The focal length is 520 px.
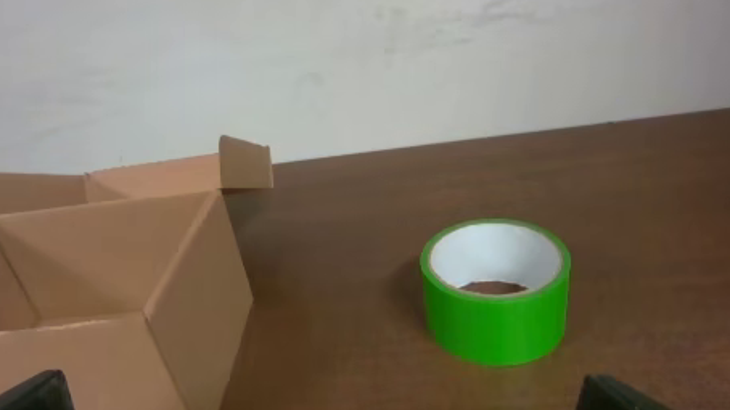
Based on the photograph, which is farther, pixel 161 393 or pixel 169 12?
pixel 169 12

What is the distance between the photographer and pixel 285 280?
42.2 centimetres

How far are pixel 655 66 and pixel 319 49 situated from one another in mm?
361

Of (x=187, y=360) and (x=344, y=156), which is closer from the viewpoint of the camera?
(x=187, y=360)

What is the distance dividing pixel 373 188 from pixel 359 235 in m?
0.088

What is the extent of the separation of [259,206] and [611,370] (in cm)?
35.9

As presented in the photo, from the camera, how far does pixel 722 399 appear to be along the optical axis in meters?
0.281

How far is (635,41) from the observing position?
56.5cm

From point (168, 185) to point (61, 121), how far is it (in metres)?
0.238

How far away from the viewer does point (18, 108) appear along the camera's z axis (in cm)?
61.0

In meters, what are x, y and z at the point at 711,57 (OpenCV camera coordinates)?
(0.364, -0.156, 0.572)

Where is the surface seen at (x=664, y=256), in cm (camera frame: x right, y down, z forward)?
(21.5, 3.7, 39.0)

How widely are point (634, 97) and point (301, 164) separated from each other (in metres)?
0.381

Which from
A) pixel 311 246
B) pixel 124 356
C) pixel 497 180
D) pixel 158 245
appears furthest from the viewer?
pixel 497 180

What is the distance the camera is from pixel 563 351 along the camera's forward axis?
1.056 feet

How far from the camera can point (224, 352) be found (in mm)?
338

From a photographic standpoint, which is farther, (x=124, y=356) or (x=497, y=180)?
(x=497, y=180)

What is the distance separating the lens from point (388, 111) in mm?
606

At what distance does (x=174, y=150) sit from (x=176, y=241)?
29.1 centimetres

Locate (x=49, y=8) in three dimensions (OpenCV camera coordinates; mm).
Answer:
(-350, -218, 551)

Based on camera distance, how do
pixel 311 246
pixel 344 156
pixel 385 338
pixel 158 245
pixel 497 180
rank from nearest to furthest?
pixel 385 338 < pixel 158 245 < pixel 311 246 < pixel 497 180 < pixel 344 156

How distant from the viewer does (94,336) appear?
0.243m

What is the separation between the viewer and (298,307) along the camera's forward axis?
0.390 m
